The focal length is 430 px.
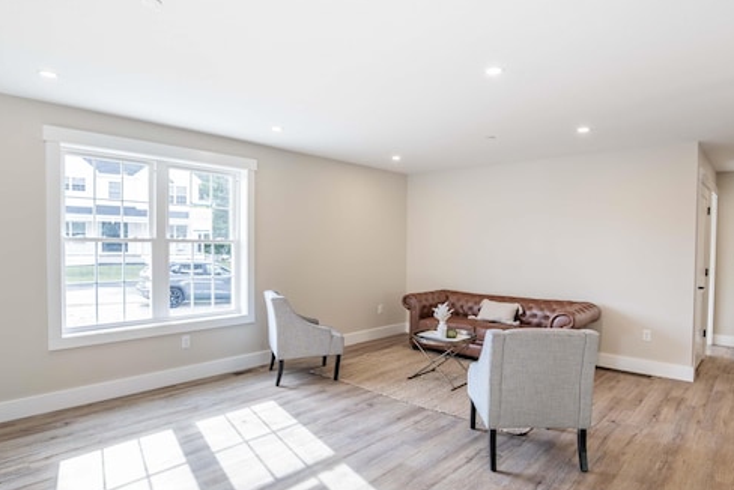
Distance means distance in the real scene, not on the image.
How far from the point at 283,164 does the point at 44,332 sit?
2870mm

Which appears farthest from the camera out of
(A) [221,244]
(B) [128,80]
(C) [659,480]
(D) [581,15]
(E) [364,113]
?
(A) [221,244]

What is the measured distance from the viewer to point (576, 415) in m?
2.68

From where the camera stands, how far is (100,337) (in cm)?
388

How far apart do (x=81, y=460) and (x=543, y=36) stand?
379cm

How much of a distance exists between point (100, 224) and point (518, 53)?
3.73 meters

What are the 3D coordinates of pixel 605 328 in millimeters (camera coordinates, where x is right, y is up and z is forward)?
(2836, -992, 5015)

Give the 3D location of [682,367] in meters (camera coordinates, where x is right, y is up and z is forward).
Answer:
(3.39, -1.32, 4.51)

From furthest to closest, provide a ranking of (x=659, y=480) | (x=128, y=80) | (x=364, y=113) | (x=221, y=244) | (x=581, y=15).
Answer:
(x=221, y=244) → (x=364, y=113) → (x=128, y=80) → (x=659, y=480) → (x=581, y=15)

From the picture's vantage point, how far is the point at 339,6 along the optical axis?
2082 mm

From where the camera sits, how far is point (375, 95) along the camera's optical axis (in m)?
3.30

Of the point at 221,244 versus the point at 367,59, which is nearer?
the point at 367,59

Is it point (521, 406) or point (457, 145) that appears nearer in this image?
point (521, 406)

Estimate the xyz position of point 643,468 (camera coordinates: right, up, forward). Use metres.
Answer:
(1.79, -1.45, 2.72)

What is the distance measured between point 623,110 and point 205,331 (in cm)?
445

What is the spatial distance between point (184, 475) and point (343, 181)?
4101 mm

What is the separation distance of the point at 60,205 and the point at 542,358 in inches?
156

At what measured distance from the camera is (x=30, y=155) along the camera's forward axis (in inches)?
140

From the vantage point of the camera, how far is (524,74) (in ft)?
9.21

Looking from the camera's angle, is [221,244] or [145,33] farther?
[221,244]

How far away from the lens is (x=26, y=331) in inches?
139

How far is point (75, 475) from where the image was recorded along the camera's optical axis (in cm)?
266

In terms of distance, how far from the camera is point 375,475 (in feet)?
8.66
